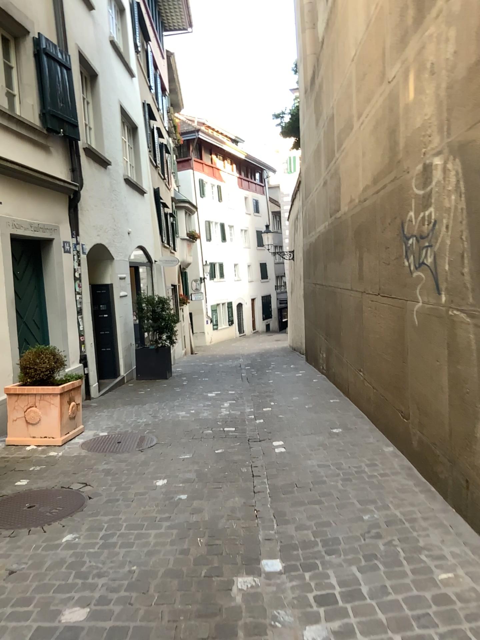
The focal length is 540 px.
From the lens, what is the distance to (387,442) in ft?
14.6

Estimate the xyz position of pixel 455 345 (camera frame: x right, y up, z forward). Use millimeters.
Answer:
(1177, -174, 2916)

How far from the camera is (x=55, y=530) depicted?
308cm

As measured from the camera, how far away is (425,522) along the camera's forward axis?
2.89 metres

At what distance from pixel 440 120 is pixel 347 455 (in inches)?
99.2

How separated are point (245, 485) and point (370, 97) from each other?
3.45 meters

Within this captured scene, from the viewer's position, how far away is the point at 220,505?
132 inches

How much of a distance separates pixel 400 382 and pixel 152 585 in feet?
7.93

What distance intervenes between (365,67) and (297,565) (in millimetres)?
4276

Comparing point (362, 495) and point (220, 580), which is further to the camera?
point (362, 495)

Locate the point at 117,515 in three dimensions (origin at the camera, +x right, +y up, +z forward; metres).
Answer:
(-0.74, -1.23, 3.27)

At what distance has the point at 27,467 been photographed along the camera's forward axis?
4.29 meters

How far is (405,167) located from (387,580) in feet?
8.55

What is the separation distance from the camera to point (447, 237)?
2936mm

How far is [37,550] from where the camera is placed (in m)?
2.84

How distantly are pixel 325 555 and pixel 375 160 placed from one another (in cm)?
332

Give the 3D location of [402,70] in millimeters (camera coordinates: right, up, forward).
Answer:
(1129, 1677, 3695)

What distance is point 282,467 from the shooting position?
4.01m

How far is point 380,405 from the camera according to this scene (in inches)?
189
